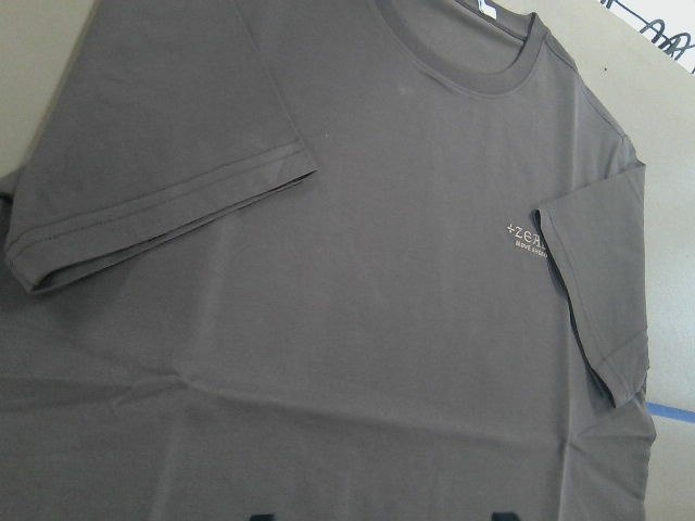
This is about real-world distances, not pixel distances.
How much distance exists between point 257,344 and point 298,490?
83mm

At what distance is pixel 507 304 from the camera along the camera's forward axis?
1.253 feet

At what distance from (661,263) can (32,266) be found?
531mm

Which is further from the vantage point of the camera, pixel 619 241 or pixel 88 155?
pixel 619 241

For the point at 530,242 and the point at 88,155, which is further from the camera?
the point at 530,242

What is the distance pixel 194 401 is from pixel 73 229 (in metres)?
0.10

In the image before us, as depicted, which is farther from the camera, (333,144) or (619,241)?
(619,241)

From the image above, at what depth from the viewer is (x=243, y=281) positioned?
0.28m

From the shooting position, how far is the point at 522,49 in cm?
44.4

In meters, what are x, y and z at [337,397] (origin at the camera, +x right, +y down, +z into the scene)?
(-0.006, 0.079, 0.299)

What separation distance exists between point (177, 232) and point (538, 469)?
299 mm

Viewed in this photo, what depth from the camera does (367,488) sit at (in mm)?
298

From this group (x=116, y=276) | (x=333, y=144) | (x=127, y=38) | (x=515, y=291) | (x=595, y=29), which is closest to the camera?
(x=116, y=276)

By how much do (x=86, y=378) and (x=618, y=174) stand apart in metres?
0.47

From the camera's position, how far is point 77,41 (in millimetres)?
262

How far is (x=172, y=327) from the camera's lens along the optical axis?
0.26 meters

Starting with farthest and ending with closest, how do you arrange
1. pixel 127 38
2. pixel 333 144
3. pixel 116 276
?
pixel 333 144
pixel 127 38
pixel 116 276

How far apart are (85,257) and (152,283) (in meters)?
0.03

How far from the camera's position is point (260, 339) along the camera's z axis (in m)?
0.28

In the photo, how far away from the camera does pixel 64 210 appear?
24.4cm

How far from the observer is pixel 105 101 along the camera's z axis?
26.3 centimetres

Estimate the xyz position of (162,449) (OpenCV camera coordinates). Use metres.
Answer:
(-0.091, 0.091, 0.247)

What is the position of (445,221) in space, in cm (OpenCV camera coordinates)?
(7.1, -3.0, 36.6)
